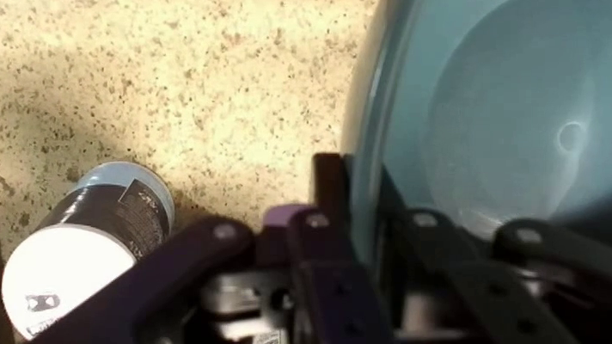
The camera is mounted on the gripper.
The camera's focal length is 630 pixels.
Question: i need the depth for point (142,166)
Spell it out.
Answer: Forty-nine centimetres.

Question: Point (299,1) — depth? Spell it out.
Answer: Forty-six centimetres.

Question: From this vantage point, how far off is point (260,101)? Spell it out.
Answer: Forty-eight centimetres.

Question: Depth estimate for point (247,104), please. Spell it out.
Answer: Forty-eight centimetres.

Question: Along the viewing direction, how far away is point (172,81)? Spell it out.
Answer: Forty-seven centimetres.

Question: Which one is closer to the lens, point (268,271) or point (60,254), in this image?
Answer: Point (268,271).

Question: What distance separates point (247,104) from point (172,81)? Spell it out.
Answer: Six centimetres.

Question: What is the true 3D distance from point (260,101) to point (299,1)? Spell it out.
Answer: Eight centimetres.

